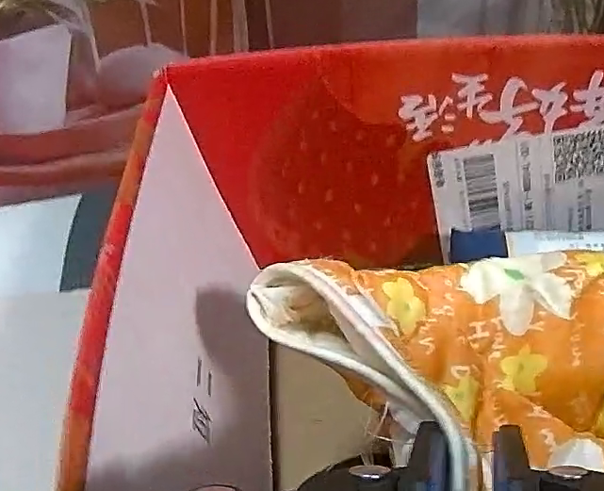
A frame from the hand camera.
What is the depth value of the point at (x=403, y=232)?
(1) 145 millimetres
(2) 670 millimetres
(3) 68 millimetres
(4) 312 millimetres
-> 4
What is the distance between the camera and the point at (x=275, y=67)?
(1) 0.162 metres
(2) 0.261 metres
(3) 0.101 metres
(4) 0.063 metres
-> 2
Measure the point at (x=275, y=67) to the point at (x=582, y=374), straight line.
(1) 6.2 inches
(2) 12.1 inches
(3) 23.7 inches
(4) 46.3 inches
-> 1
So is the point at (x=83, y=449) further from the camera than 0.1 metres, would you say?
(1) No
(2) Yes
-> 2
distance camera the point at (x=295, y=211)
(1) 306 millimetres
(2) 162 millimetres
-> 1
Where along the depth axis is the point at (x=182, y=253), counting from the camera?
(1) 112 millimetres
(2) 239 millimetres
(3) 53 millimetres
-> 2
